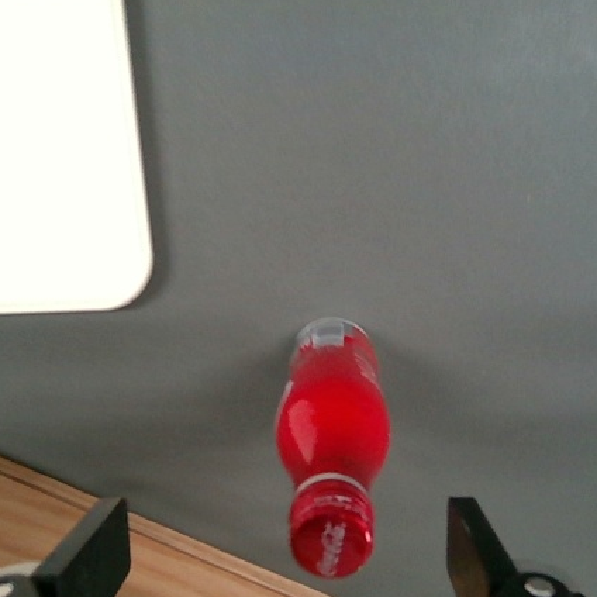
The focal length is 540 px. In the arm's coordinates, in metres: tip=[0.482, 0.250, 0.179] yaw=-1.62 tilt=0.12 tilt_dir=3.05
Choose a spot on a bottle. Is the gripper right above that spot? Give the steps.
Bottle: at (332, 413)
Going straight down, the gripper lands at: (294, 400)
Offset right in the picture ≈ 0.016 m
Offset up in the picture ≈ 0.000 m
Picture right, in the arm's axes = (cos(yaw), sin(yaw)) = (cos(-1.62), sin(-1.62)) = (-0.049, -0.999)
Picture up, in the arm's axes = (-sin(yaw), cos(yaw)) = (0.999, -0.049)
Move = offset right · picture right + offset up · picture up = 0.016 · (-0.049, -0.999) + 0.000 · (0.999, -0.049) = (-0.001, -0.016) m
Goal = tip + move = (0.482, 0.250) + (-0.001, -0.016) = (0.481, 0.234) m
Length of the move = √((-0.001)² + (-0.016)²) = 0.016 m
Lined up (within 0.02 m)? 0.016 < 0.02, so yes
